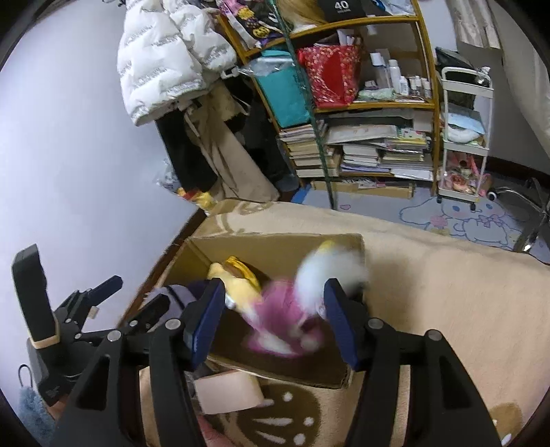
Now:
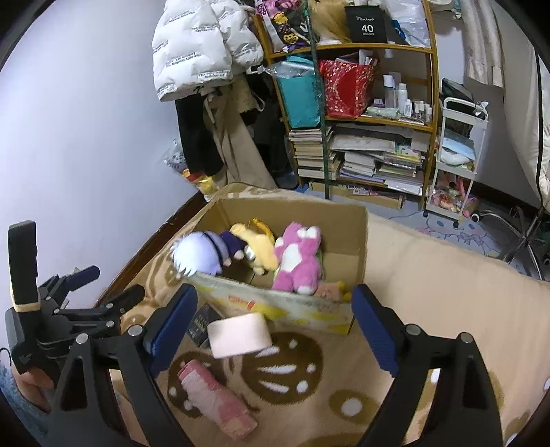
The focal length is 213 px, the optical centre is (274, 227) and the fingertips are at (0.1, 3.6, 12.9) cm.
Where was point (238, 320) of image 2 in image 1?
[225, 376]
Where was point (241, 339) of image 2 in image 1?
[230, 395]
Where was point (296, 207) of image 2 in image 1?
[273, 241]
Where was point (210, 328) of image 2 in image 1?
[197, 385]
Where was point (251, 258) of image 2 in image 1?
[231, 306]
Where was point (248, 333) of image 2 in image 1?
[237, 389]
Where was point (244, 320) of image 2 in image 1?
[231, 377]
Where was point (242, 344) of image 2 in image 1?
[232, 400]
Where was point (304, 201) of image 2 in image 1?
[281, 234]
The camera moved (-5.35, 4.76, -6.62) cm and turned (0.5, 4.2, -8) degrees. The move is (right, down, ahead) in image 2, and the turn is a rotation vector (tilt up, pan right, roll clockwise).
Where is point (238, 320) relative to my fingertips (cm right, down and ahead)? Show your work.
Match in image 1: (225, 376)
Lens distortion: too large to triangulate
Depth by eye ≈ 25.7 cm
Right of the camera ≈ -4.8 cm
Down from the camera ≈ 12.1 cm
From the fingertips = (right, down, depth) - fingertips = (-4.8, 12.1, 25.7) - (0.1, 3.6, 12.9) = (-4.9, 8.5, 12.8) cm
Between the fingers? no
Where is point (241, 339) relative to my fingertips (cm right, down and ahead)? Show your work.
Match in image 1: (230, 395)
Lens distortion: too large to triangulate
Depth by eye ≈ 24.3 cm
Right of the camera ≈ -4.3 cm
Down from the camera ≈ 14.3 cm
From the fingertips = (right, down, depth) - fingertips = (-4.3, 14.3, 24.3) - (0.1, 3.6, 12.9) = (-4.4, 10.7, 11.4) cm
Between the fingers? no
